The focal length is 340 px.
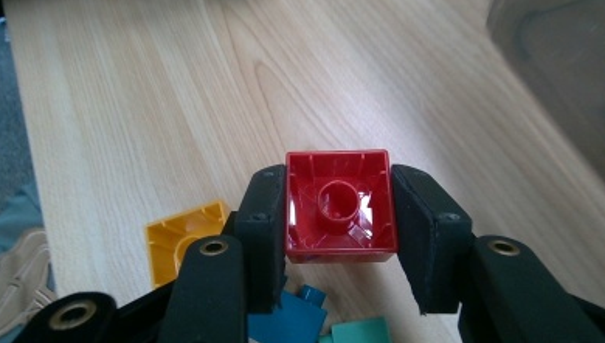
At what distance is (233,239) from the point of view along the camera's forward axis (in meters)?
0.07

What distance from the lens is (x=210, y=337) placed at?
0.05 metres

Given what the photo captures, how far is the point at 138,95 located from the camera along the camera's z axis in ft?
0.60

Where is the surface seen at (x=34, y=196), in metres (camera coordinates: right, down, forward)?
(-0.200, 0.019, 0.256)

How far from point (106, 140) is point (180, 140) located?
41 mm

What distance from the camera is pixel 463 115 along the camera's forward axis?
0.15m

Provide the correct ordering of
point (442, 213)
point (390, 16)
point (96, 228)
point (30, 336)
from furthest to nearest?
point (390, 16)
point (96, 228)
point (442, 213)
point (30, 336)

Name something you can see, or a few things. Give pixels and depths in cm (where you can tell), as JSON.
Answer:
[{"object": "red square plastic building brick", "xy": [338, 205], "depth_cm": 10.3}, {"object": "orange hollow plastic brick", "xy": [180, 245]}]

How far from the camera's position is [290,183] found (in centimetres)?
10.6

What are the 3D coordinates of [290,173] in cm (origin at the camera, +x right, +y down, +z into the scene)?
(-0.4, 0.0, 10.9)

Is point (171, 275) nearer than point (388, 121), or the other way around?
point (171, 275)

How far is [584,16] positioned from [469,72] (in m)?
0.07

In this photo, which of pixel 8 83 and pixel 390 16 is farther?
pixel 8 83

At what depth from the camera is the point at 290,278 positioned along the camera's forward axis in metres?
0.14

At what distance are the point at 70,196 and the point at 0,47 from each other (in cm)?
141.0

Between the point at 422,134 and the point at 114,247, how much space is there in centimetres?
14.9

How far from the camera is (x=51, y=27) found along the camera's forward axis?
21.2 cm

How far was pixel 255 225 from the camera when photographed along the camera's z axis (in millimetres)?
73
